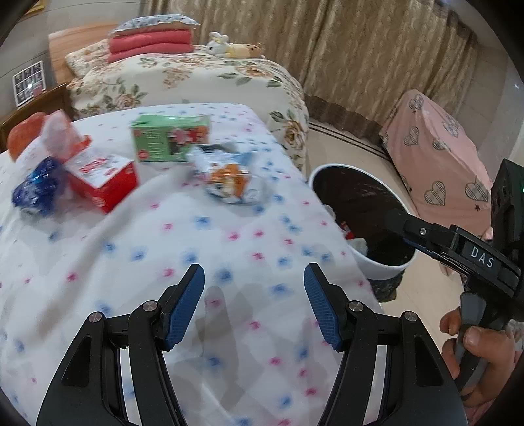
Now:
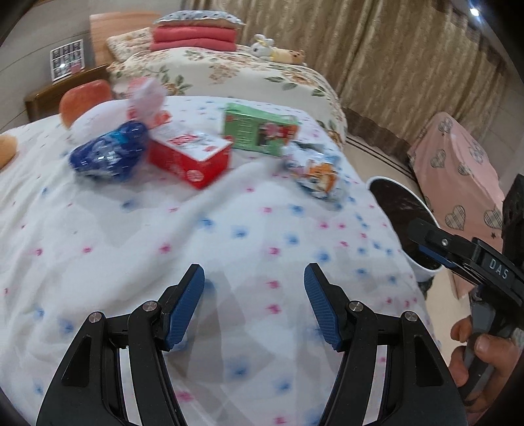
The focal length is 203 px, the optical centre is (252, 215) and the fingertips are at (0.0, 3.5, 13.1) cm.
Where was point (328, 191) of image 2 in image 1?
[241, 195]
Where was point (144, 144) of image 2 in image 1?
[57, 178]
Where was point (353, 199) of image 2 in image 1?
[281, 198]
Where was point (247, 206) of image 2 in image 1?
[148, 225]
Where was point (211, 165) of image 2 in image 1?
[110, 188]
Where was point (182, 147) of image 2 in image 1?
[88, 174]
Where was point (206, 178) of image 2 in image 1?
[110, 201]
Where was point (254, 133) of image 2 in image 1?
[164, 142]
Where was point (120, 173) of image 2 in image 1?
[42, 209]
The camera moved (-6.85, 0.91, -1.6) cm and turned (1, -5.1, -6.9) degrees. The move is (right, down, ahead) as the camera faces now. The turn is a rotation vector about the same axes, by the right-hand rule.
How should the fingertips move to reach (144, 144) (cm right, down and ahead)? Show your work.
In image 1: (57, 178)
Lens distortion: too large to triangulate
Estimated depth ≈ 15.0 cm
Right of the camera ≈ -9.3 cm
Down from the camera ≈ -6.1 cm
From the fingertips = (right, down, depth) − fingertips = (-9.3, -6.1, 15.0) − (0.0, 3.5, 13.1) = (-9.3, -9.6, 1.9) cm
Between the fingers? no
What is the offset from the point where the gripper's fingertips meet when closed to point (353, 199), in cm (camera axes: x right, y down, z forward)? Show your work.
In image 1: (281, 198)
Lens distortion: too large to triangulate
Estimated depth ≈ 21.4 cm
Right of the camera ≈ 11.8 cm
Down from the camera ≈ -1.8 cm
From the fingertips = (right, down, depth) − fingertips = (11.8, -1.8, 21.4) − (0.0, 3.5, 13.1) = (11.8, -5.3, 8.3) cm
Between the fingers? no
